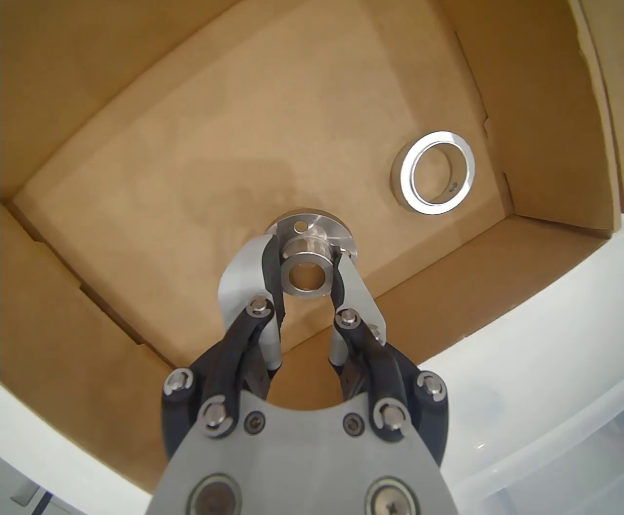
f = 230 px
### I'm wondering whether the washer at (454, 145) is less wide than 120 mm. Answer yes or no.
yes

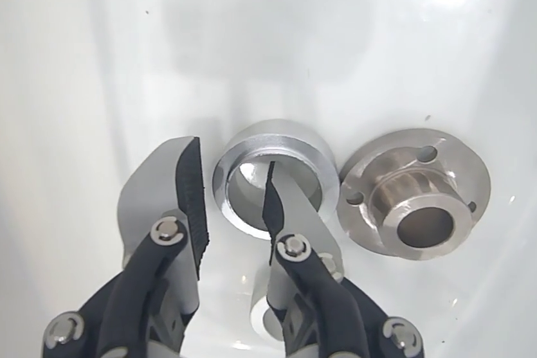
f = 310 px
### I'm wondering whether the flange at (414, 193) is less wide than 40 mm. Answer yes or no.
no

